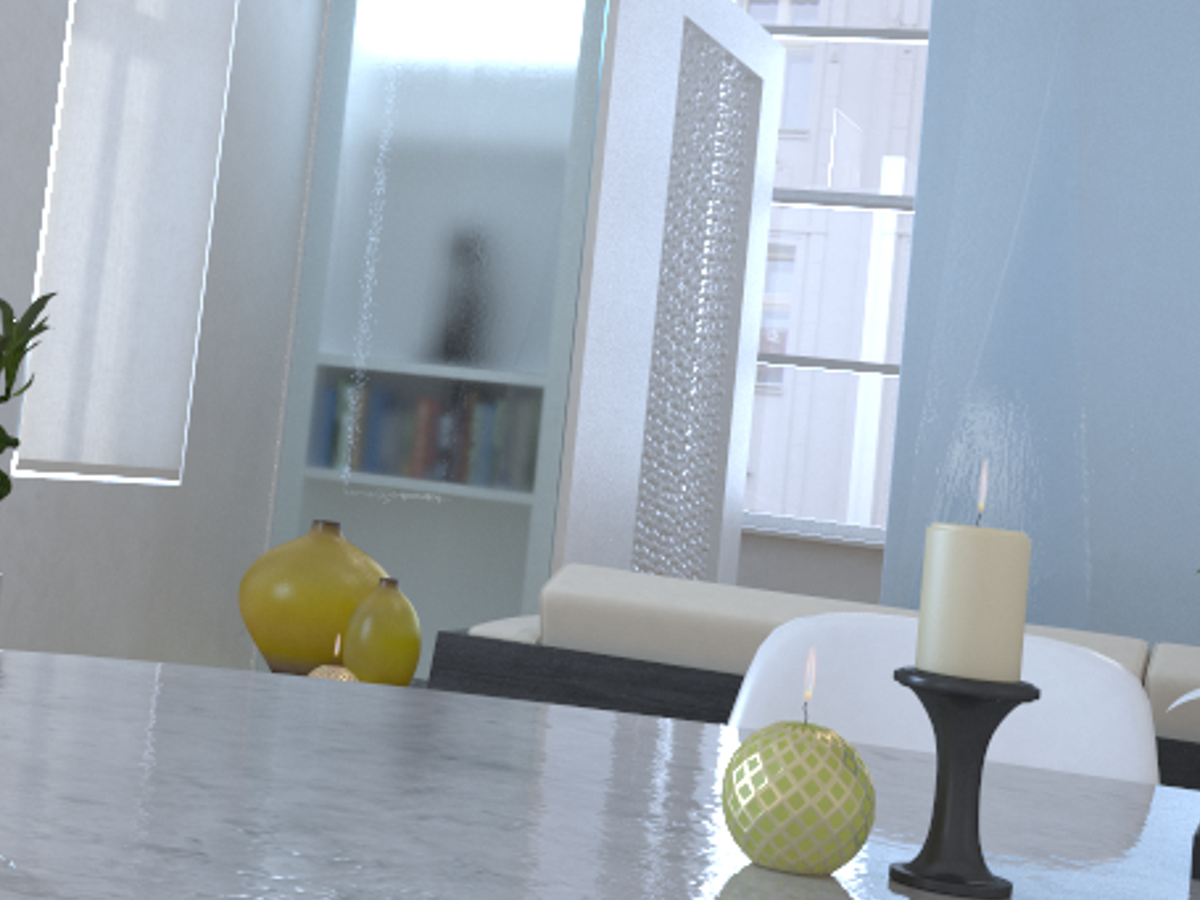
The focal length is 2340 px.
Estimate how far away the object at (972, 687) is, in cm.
97.0
